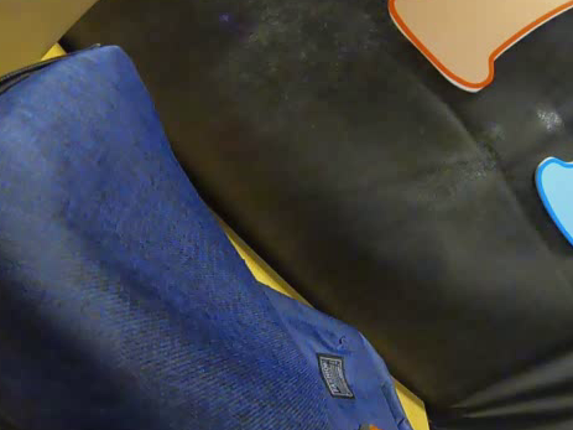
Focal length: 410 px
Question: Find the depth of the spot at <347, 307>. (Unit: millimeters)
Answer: about 471 mm

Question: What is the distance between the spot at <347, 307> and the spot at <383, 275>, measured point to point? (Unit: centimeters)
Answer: about 6.7 cm

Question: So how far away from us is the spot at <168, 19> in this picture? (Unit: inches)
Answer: about 16.0 in

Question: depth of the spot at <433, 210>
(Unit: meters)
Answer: about 0.413 m

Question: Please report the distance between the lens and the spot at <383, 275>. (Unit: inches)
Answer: about 17.6 in

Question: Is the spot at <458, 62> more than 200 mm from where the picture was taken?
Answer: yes

